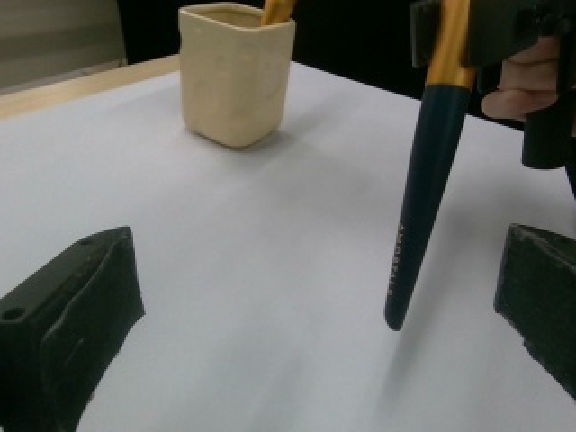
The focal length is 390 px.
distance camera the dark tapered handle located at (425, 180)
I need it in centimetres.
15.3

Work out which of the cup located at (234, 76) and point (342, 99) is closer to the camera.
cup located at (234, 76)

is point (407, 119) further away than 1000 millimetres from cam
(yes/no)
No

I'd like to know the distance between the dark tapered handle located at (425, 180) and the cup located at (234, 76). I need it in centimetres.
21.9

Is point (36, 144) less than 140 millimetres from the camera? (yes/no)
No

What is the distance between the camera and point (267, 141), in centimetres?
39.3

